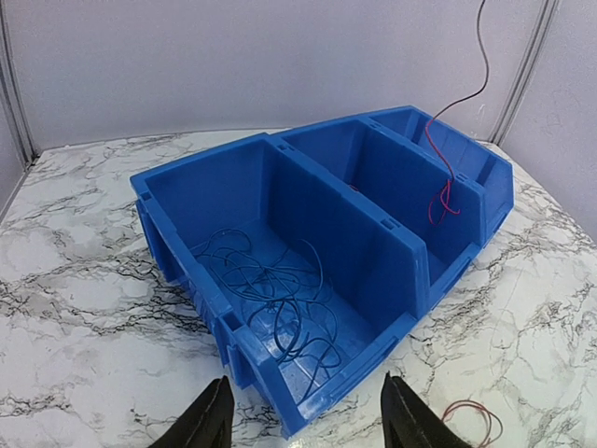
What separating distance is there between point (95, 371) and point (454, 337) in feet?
1.20

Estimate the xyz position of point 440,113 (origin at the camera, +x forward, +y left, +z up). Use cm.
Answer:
(70.3, -34.1, 29.2)

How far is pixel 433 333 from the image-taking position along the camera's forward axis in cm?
30.8

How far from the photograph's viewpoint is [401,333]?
23.8 cm

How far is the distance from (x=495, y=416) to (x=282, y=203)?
1.054ft

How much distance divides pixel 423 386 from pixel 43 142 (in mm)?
759

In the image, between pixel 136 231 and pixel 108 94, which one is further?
pixel 108 94

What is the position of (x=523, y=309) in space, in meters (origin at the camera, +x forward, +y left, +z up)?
(0.344, -0.294, -0.106)

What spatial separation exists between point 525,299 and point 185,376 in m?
0.43

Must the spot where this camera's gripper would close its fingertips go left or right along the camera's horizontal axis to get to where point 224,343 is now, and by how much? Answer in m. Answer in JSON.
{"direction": "left", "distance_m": 0.052}

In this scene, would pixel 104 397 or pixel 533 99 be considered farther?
pixel 533 99

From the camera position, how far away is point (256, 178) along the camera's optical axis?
0.35 metres

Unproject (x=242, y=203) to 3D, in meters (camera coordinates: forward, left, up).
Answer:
(0.353, 0.071, 0.031)

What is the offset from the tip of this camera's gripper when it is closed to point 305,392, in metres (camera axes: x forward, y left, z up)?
(0.153, 0.000, -0.085)

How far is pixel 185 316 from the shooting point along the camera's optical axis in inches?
11.22

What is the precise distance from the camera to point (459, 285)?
36.4 cm

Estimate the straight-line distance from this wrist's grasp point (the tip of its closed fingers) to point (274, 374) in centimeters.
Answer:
7.3

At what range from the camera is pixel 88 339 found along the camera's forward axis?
244mm

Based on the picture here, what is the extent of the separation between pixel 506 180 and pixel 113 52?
683mm

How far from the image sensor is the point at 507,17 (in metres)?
0.54

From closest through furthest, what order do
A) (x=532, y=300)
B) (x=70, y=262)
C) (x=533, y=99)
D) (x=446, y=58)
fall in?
(x=70, y=262) → (x=532, y=300) → (x=446, y=58) → (x=533, y=99)

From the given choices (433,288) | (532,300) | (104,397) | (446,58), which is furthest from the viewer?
(446,58)

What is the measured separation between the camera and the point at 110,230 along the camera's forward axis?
0.35 m

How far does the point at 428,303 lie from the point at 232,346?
6.82 inches

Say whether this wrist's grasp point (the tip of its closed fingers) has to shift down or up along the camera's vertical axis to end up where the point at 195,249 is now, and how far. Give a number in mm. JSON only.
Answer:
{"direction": "up", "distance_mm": 31}

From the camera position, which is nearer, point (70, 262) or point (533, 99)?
point (70, 262)

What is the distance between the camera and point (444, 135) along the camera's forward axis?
46.5 cm
